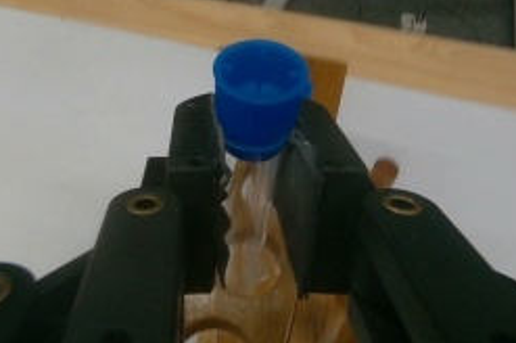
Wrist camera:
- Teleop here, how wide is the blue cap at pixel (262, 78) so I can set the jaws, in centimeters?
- 1.3 cm
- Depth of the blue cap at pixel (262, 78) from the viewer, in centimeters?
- 7.1 cm
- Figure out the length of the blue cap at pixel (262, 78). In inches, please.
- 0.8 in
